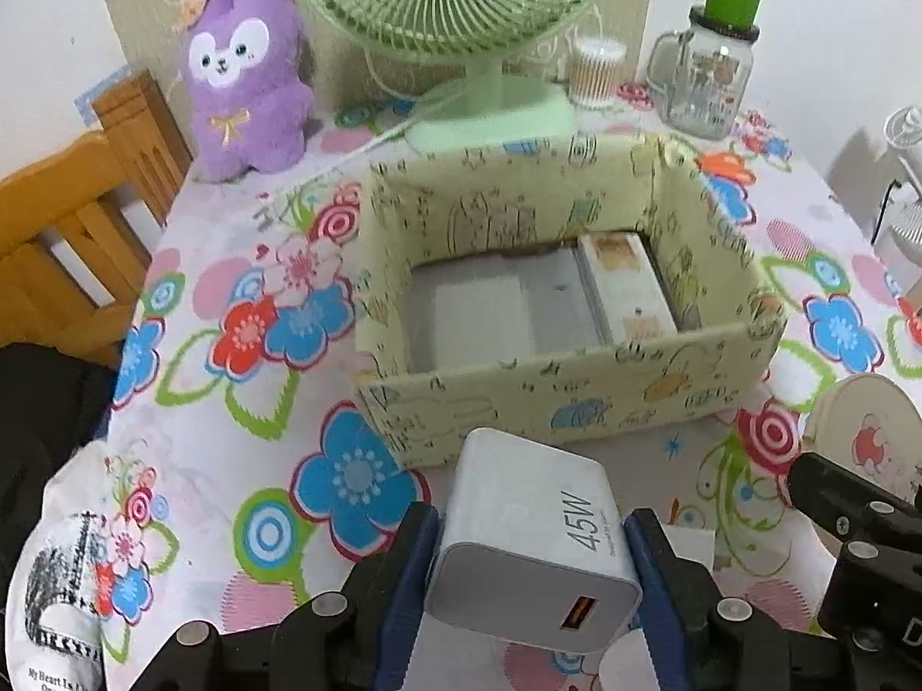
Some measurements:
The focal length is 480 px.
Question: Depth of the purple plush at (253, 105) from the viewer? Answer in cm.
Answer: 32.7 cm

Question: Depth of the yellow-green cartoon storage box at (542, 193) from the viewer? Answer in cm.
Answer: 28.2 cm

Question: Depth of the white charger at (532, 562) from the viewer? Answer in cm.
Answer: 9.2 cm

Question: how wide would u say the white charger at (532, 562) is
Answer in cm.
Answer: 4.2 cm

